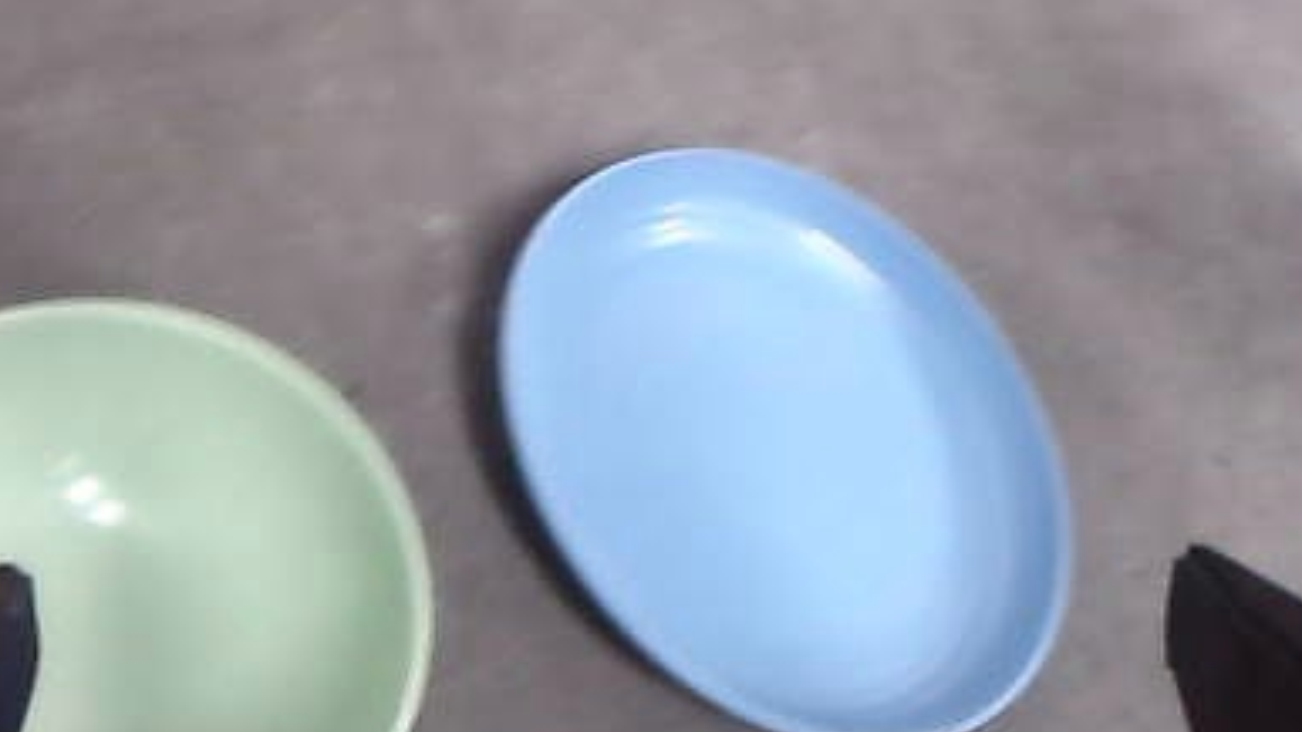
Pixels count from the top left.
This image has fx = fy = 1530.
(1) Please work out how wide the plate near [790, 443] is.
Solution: 19.9 cm
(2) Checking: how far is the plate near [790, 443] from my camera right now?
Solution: 49.0 cm
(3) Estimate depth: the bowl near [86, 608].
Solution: 36.4 cm
